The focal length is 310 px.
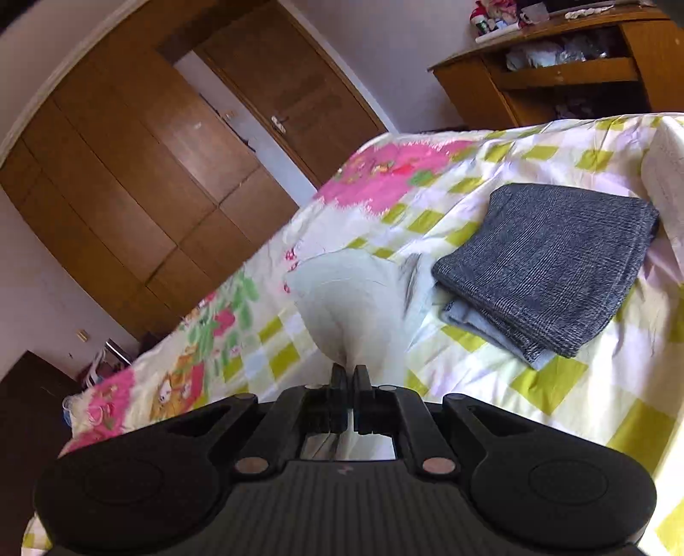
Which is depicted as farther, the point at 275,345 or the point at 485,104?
the point at 485,104

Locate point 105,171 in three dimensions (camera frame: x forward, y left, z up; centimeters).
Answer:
(170.0, 173.2, 91.9)

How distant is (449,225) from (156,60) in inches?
97.48

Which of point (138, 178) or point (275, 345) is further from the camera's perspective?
point (138, 178)

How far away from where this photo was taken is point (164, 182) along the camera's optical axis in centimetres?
189.9

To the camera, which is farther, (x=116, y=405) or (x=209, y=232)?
(x=209, y=232)

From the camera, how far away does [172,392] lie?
760mm

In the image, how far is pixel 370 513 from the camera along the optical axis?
1.75 inches

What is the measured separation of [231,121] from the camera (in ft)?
7.781

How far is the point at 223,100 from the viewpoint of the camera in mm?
2278

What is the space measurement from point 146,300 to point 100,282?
0.439 metres

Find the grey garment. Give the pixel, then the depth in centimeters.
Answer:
(552, 265), 26.1 centimeters

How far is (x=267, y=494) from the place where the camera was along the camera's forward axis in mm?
48

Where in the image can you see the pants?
(355, 307)

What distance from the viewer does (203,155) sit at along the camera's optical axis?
1939 millimetres

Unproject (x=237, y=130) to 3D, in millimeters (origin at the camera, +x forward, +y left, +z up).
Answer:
(2417, 937, 1476)

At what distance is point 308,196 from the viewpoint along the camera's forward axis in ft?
9.193

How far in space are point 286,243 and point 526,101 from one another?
1105 millimetres

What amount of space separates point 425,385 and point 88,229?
2.568m
